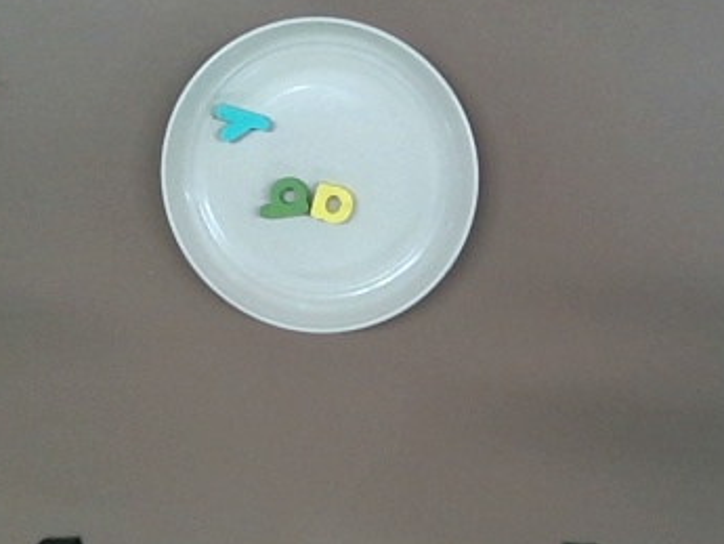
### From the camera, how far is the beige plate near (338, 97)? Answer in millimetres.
517 mm

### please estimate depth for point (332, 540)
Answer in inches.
23.6 in

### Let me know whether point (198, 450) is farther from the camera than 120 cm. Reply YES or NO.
NO

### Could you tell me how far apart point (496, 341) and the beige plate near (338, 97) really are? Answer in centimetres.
19.4 cm

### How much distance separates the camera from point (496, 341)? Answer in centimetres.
55.5 cm

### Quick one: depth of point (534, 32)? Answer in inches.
19.8 in

